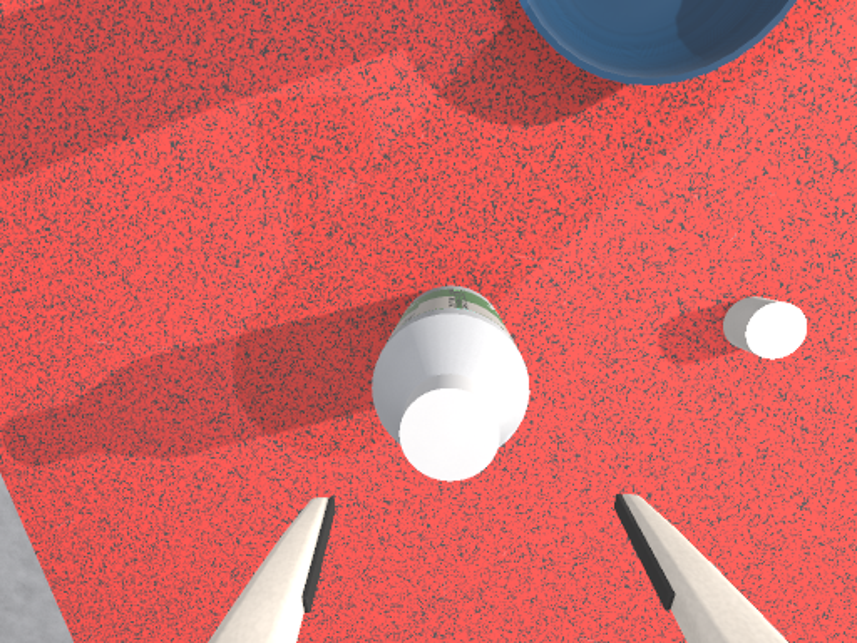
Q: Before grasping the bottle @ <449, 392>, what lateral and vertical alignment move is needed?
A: 5 millimeters to the left / 10 millimeters up.
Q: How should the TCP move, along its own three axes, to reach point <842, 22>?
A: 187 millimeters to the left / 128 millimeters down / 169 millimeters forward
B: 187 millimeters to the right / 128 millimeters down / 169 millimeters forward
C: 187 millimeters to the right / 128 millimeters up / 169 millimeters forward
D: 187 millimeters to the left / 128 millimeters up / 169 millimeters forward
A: C
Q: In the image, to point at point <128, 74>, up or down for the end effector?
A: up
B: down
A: A
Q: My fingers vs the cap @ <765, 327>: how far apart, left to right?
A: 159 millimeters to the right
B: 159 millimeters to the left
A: A
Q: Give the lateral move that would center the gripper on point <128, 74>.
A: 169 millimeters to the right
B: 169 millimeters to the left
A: B
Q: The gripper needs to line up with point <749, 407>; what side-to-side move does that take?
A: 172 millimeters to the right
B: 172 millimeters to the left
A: A
